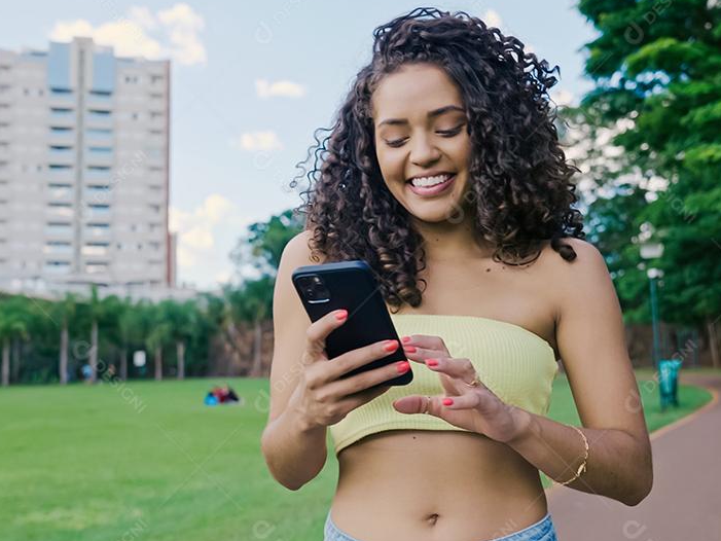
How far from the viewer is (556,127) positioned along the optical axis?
1857 mm

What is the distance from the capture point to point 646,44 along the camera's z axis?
16.1 metres

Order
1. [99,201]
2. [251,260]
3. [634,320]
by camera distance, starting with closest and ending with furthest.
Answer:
1. [634,320]
2. [251,260]
3. [99,201]

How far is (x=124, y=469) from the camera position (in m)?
10.9

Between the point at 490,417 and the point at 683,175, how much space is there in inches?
807

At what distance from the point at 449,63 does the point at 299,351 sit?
62 cm

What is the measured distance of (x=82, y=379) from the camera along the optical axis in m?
52.2

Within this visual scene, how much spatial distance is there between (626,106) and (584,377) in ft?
53.1

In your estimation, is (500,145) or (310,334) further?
(500,145)

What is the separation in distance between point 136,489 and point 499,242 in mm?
8601

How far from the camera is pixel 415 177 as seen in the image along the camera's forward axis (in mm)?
1626

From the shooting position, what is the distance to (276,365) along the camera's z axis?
1632 mm

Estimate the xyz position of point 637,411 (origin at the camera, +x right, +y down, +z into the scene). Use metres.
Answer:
(0.50, 0.26, 1.54)

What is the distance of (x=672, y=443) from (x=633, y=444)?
10.1 meters

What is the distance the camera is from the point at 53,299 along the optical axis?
179 feet

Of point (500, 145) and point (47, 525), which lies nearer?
point (500, 145)

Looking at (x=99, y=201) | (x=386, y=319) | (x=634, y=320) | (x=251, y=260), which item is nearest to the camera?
(x=386, y=319)

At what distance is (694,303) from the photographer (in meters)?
27.4

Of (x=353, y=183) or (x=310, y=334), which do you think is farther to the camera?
(x=353, y=183)

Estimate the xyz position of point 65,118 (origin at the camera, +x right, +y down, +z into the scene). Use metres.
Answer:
(-26.85, -13.80, 78.74)

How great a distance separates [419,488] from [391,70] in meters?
0.79

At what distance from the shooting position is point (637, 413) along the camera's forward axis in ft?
5.02

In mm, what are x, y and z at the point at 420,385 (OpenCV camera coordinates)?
(108, 207, 1536)
